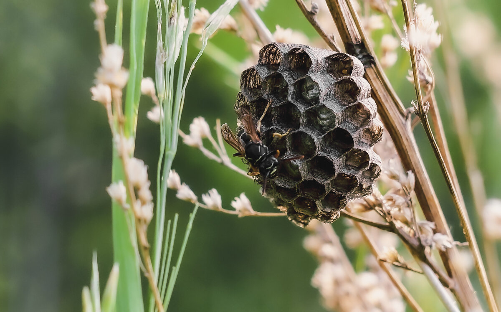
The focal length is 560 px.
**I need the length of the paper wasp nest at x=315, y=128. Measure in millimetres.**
27 millimetres

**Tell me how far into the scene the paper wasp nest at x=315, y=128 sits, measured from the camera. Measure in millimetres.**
83 millimetres

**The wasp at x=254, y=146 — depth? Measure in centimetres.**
9.1 centimetres

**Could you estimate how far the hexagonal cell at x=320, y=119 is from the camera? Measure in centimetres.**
8.2 centimetres

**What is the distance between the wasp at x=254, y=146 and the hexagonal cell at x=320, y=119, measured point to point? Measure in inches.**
0.5 inches

